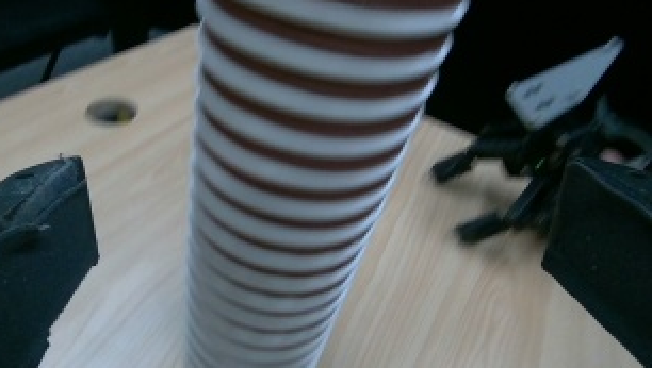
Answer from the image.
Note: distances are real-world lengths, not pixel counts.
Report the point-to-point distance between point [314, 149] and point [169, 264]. 0.219 metres or so.
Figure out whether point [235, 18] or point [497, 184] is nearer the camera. That's point [235, 18].
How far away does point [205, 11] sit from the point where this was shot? Depth: 0.145 metres.
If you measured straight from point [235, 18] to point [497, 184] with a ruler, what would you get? The distance is about 0.426 metres.
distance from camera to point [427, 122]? 0.571 metres or so.
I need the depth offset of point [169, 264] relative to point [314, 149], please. Roughly 0.176 metres farther from the camera.
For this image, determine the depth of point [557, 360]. 0.346 metres.
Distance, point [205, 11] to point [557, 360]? Looks like 0.339 metres.
